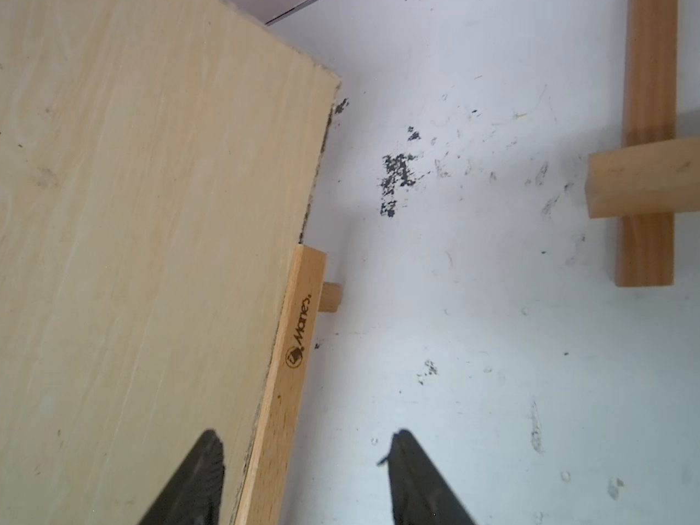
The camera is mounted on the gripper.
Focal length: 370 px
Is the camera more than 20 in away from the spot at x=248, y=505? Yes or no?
No

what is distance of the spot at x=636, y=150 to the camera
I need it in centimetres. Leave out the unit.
17.2

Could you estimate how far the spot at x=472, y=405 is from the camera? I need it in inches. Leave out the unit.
8.4

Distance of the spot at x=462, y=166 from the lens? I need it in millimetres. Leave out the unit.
253

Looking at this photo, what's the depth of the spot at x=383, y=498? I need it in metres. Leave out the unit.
0.216

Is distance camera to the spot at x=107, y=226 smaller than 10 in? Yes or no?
Yes

